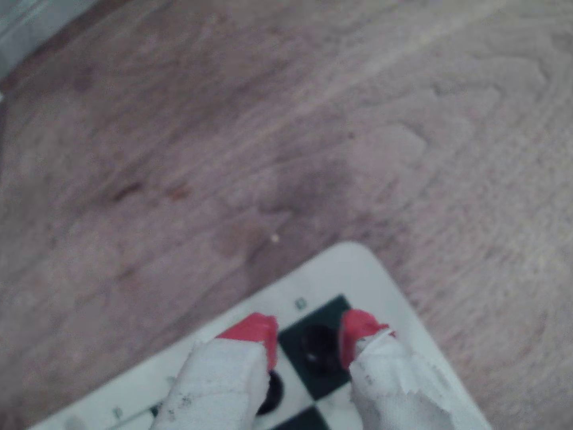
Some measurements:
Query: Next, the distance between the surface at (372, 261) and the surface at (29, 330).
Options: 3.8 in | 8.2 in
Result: 8.2 in
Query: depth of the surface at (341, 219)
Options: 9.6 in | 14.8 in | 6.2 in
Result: 9.6 in
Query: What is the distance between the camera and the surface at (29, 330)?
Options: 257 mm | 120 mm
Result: 257 mm
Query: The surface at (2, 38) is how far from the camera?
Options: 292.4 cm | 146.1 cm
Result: 146.1 cm
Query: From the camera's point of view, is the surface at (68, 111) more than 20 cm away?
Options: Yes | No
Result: Yes
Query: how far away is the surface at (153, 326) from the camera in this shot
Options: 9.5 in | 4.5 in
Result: 9.5 in
